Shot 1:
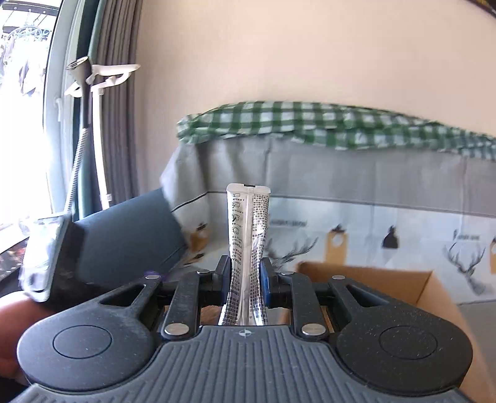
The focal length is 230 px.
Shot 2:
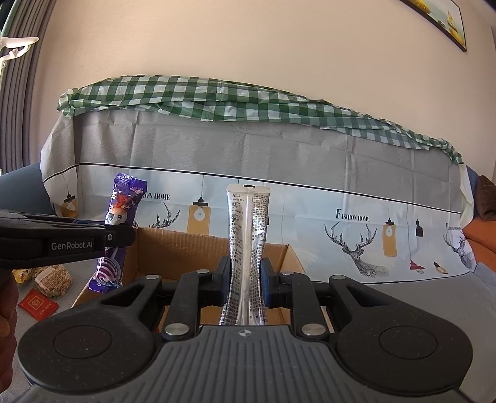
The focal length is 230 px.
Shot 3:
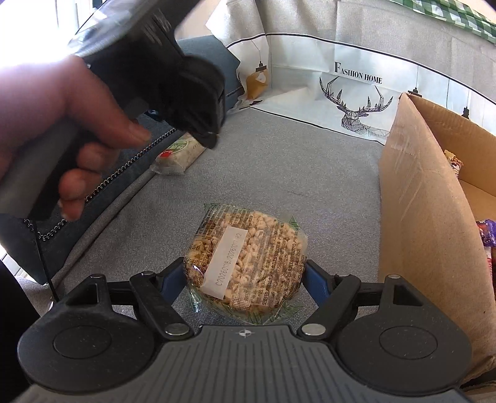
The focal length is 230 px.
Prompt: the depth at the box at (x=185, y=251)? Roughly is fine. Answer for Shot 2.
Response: Roughly 39 cm

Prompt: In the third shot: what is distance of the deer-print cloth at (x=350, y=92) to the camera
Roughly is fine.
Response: Roughly 48 cm

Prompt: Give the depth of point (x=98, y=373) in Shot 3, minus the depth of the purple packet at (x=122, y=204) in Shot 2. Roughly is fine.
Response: -16 cm

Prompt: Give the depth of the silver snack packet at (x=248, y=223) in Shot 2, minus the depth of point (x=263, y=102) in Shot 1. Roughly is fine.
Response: -57 cm

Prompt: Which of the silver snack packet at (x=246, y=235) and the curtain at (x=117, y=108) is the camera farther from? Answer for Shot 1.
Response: The curtain

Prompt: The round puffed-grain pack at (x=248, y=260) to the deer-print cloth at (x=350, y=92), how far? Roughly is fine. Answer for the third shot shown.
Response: Roughly 54 cm

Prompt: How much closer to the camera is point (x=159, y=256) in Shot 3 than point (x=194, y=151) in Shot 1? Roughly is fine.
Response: 47 cm

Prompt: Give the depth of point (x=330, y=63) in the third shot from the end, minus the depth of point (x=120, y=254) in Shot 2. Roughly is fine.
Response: 48 cm

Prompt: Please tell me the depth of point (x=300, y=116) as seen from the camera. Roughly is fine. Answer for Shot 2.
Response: Roughly 63 cm

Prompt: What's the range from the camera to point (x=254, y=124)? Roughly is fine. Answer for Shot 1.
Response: Roughly 65 cm

